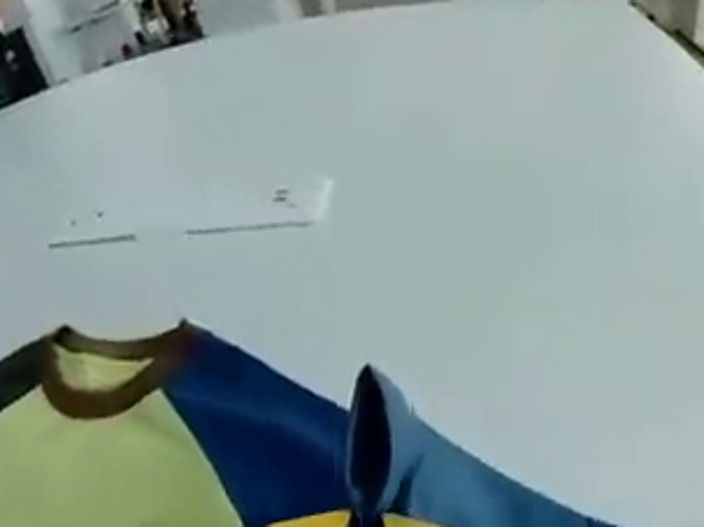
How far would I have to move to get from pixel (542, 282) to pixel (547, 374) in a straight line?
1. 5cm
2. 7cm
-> 2. 7cm
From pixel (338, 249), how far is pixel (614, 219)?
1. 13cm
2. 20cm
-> 2. 20cm
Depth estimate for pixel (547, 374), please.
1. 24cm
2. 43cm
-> 1. 24cm
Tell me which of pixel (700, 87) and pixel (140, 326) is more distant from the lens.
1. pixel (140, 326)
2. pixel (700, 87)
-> 2. pixel (700, 87)
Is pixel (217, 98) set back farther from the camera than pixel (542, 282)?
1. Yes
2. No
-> 1. Yes
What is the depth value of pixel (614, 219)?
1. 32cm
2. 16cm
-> 1. 32cm
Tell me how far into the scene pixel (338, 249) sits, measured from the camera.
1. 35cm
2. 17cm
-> 1. 35cm
